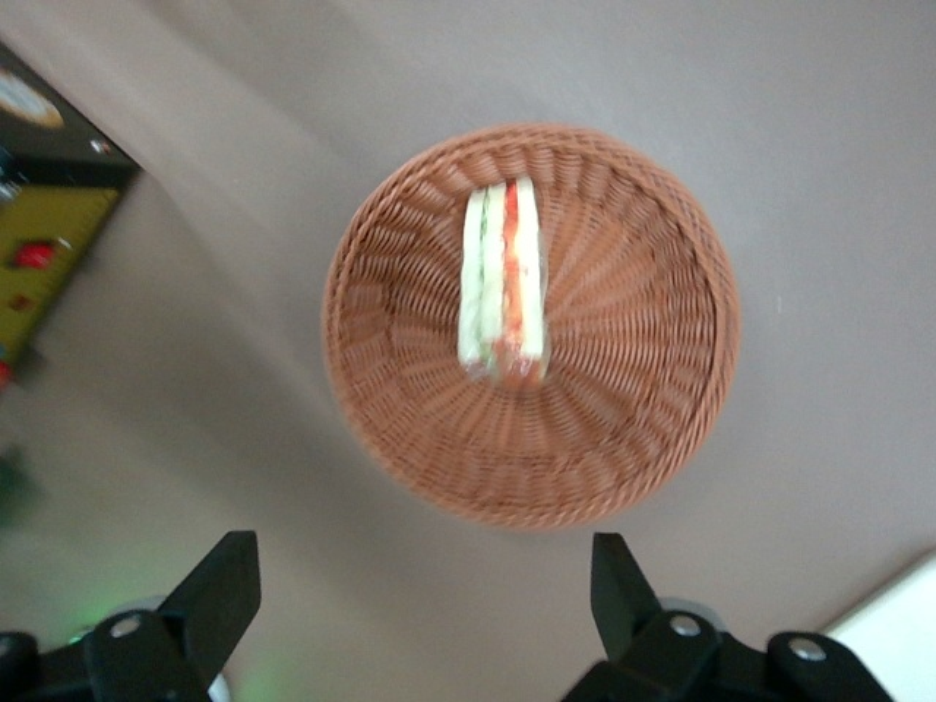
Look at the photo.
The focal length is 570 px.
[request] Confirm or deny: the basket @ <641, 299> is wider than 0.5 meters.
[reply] no
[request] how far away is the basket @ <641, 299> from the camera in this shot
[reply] Roughly 16.6 inches from the viewpoint.
